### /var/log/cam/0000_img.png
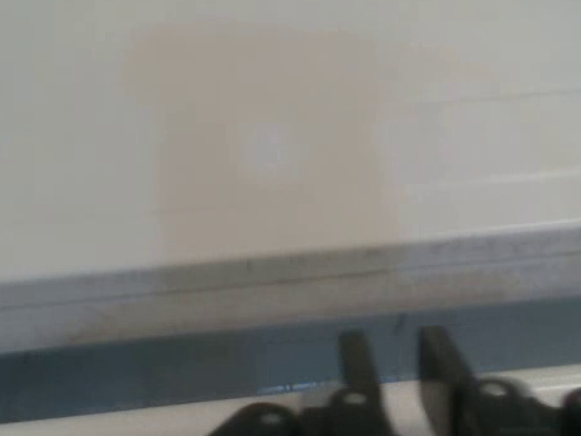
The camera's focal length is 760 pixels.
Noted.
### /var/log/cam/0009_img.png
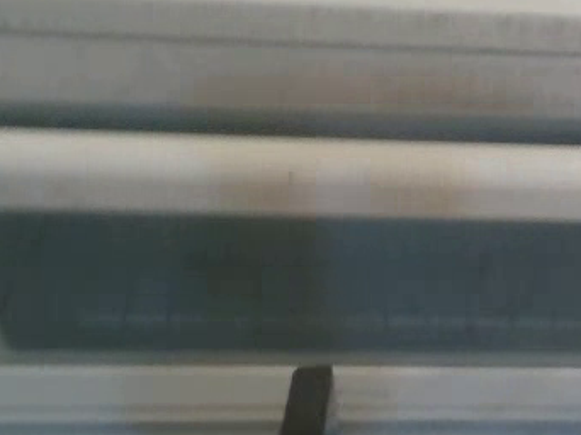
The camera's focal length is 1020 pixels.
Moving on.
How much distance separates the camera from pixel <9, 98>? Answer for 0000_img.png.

Roughly 26.4 cm.

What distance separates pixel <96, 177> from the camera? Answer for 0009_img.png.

Roughly 29.5 cm.

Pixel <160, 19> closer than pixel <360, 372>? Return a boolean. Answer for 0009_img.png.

True

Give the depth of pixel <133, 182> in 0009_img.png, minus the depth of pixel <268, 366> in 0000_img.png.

-20.3 cm.

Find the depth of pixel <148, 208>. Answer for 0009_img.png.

Roughly 30.6 cm.

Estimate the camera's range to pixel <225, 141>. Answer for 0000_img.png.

Roughly 25.7 cm.

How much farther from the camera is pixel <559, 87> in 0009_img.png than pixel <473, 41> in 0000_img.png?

4.9 cm.

